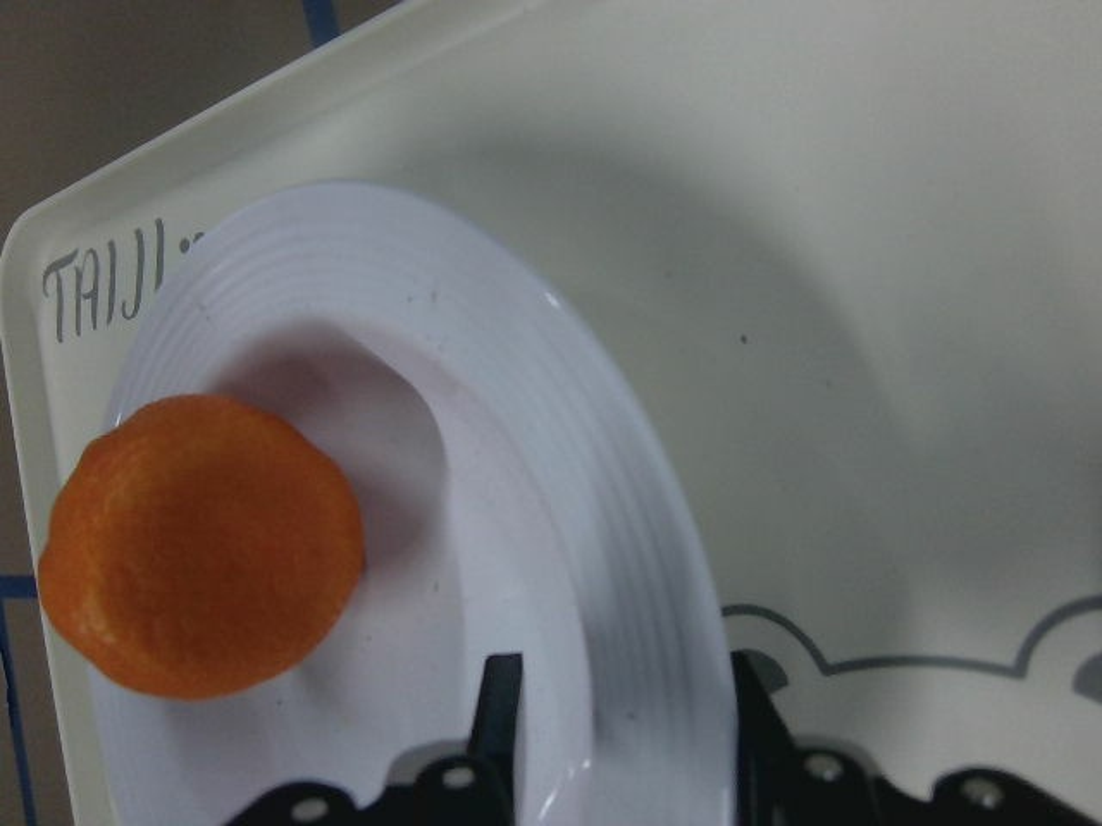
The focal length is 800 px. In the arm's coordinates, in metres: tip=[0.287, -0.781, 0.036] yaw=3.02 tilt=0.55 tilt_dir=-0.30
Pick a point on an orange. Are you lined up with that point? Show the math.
Orange: pixel (200, 563)
Spot straight below the gripper: (615, 706)
Gap right in the image ≈ -0.076 m
Gap up in the image ≈ 0.030 m
Image right, in the arm's axes = (cos(yaw), sin(yaw)) = (cos(3.02), sin(3.02)) = (-0.993, 0.121)
Image up, in the arm's axes = (-sin(yaw), cos(yaw)) = (-0.121, -0.993)
Move = gap right × image right + gap up × image up = -0.076 × (-0.993, 0.121) + 0.030 × (-0.121, -0.993) = (0.072, -0.039) m
New position = tip + move = (0.287, -0.781) + (0.072, -0.039) = (0.359, -0.820) m
Length of the move = √(0.072² + (-0.039)²) = 0.082 m
Lined up (within 0.02 m)? 0.082 ≥ 0.02, so no
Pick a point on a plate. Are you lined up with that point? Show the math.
Plate: pixel (350, 308)
Spot straight below the gripper: (615, 706)
Gap right in the image ≈ -0.050 m
Gap up in the image ≈ 0.082 m
Image right, in the arm's axes = (cos(yaw), sin(yaw)) = (cos(3.02), sin(3.02)) = (-0.993, 0.121)
Image up, in the arm's axes = (-sin(yaw), cos(yaw)) = (-0.121, -0.993)
Move = gap right × image right + gap up × image up = -0.050 × (-0.993, 0.121) + 0.082 × (-0.121, -0.993) = (0.040, -0.087) m
New position = tip + move = (0.287, -0.781) + (0.040, -0.087) = (0.327, -0.868) m
Length of the move = √(0.040² + (-0.087)²) = 0.096 m
Lined up (within 0.02 m)? 0.096 ≥ 0.02, so no
